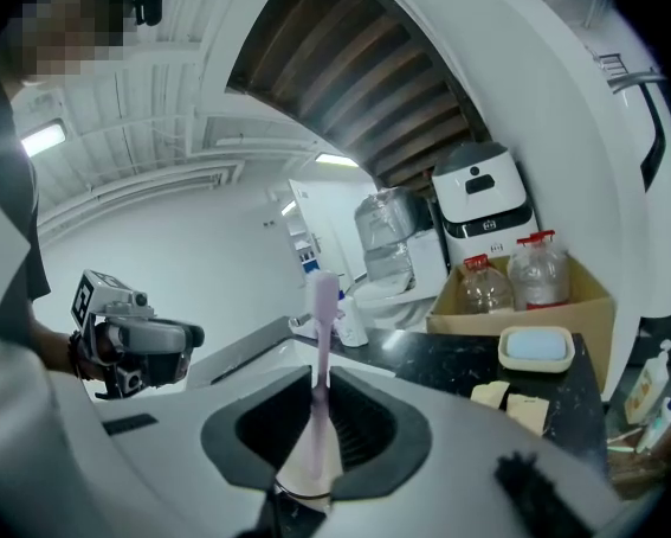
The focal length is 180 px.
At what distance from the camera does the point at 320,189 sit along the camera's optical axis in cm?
313.8

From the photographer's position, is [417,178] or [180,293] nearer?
[180,293]

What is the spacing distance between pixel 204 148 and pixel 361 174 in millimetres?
3298

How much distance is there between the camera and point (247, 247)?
2.27m

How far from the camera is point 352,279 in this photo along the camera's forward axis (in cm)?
336.5

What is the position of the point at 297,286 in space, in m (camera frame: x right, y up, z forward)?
(-0.579, -0.263, 2.681)

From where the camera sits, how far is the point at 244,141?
1.64 m

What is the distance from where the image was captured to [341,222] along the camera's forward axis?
3377 millimetres

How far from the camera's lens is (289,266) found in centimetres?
263.6

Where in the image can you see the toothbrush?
[322, 328]

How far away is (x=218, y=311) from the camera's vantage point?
1.90m

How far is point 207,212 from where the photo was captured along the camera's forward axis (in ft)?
6.45

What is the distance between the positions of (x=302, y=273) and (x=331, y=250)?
2.135ft

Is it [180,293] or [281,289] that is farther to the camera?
[281,289]

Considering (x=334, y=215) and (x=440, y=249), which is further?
(x=334, y=215)

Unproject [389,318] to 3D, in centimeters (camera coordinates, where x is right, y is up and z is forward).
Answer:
(37.1, -33.0, 116.6)

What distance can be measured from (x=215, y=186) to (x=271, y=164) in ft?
3.32

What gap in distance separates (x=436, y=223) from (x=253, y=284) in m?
2.33
